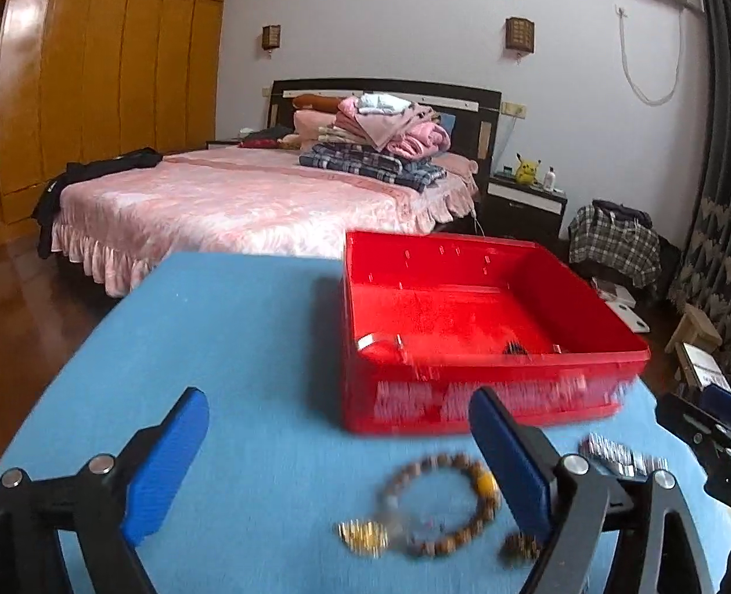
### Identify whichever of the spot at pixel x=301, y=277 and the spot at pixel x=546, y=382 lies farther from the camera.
The spot at pixel x=301, y=277 is the farther one.

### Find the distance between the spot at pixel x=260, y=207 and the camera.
The depth is 32.4 in.

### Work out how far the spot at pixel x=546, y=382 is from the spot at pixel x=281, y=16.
Looks like 136.2 in.

